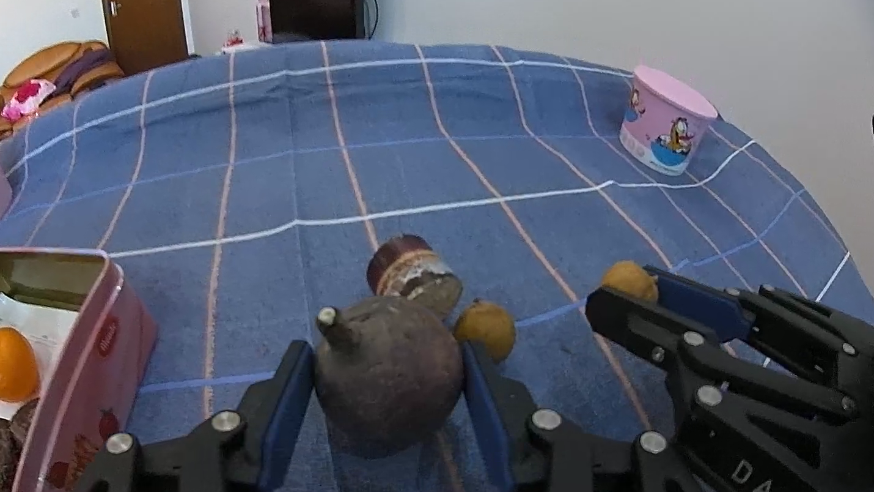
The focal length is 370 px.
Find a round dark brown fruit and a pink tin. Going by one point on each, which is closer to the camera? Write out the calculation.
Round dark brown fruit: pixel (388, 361), depth ≈ 9.8 cm
Pink tin: pixel (666, 118), depth ≈ 26.0 cm
Depths: 9.8 < 26.0
Answer: round dark brown fruit
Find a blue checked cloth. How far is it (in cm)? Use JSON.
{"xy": [242, 185], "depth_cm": 24.4}
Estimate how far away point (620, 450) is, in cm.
6.5
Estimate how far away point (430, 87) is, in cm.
31.6
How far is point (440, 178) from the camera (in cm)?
25.3
